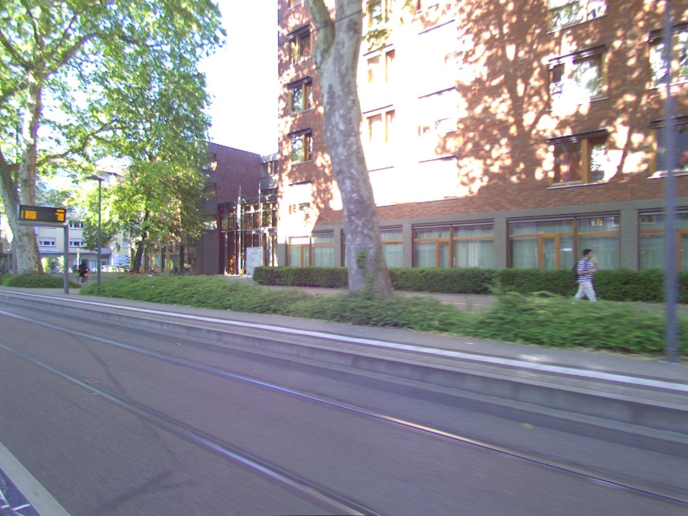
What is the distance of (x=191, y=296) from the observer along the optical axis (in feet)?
40.4

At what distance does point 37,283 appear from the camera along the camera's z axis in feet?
76.0

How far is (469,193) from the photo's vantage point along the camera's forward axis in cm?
1922

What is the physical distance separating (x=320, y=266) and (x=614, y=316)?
20010mm

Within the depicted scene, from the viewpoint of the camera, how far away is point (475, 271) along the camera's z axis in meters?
17.3

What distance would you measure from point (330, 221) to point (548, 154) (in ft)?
37.7

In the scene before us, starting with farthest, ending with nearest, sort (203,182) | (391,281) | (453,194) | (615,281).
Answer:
(203,182) → (453,194) → (615,281) → (391,281)

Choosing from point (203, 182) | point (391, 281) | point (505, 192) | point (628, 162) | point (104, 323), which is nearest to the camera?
point (391, 281)

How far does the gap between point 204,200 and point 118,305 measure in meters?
31.9

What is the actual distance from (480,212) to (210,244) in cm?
3157

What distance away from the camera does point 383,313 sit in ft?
26.6

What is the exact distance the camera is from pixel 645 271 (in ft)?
46.8

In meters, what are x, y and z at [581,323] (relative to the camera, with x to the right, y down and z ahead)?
(3.39, 0.91, 6.30)

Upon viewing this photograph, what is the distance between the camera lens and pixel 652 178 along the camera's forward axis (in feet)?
49.9

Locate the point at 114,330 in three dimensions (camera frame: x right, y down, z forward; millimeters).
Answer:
(-5156, 1586, 9425)

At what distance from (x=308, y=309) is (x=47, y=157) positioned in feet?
84.4

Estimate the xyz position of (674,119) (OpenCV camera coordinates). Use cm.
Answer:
(394, -161, 530)

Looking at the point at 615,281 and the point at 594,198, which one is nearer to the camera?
the point at 615,281

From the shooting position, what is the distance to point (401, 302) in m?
8.33

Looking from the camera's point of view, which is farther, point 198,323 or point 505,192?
point 505,192

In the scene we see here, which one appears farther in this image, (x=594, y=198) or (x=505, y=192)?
(x=505, y=192)

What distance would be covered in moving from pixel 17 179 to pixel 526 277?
1134 inches

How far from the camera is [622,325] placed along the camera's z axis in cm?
597
